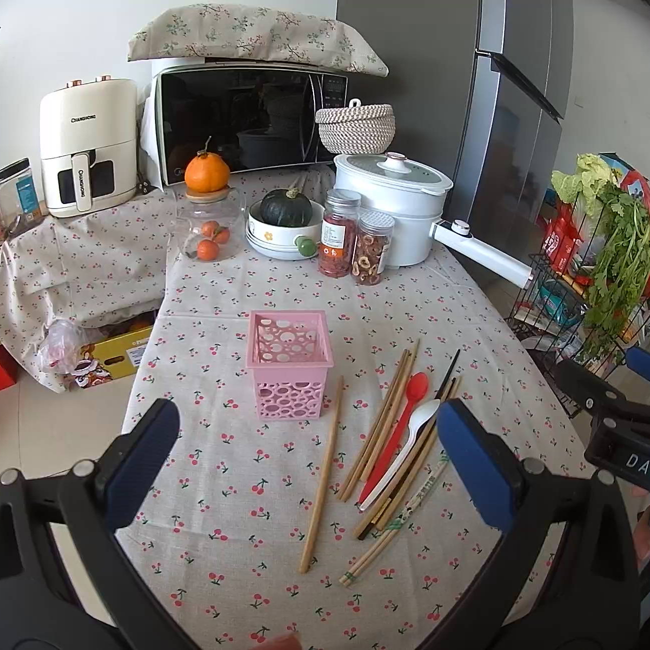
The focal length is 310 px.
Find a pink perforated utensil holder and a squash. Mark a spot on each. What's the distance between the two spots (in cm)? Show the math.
Pink perforated utensil holder: pixel (289, 368), depth ≈ 26.3 cm
Squash: pixel (285, 219), depth ≈ 53.5 cm
Difference in the image plane ≈ 21.8 cm
Depth difference = 53.5 − 26.3 = 27.2 cm
Distance = √(difference in the image plane² + depth difference²) = √(21.8² + 27.2²) = 34.9 cm
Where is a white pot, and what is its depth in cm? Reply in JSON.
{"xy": [393, 209], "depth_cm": 48.5}
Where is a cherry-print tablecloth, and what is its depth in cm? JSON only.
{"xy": [241, 480], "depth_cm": 26.8}
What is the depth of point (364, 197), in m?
0.491
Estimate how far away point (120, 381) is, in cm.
68.8
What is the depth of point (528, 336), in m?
0.565
